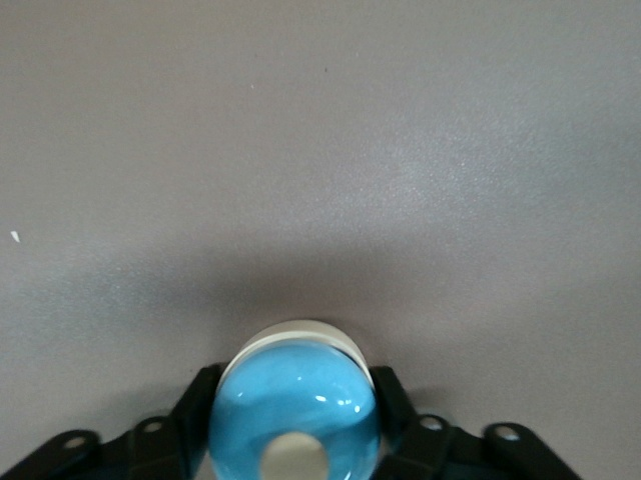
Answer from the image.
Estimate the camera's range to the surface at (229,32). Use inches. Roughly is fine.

about 6 inches

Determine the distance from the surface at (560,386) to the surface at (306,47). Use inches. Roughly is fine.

about 6 inches

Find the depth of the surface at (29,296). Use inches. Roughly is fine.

about 6 inches

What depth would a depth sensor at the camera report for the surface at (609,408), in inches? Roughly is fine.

about 6 inches

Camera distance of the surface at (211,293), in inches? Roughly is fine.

about 6 inches

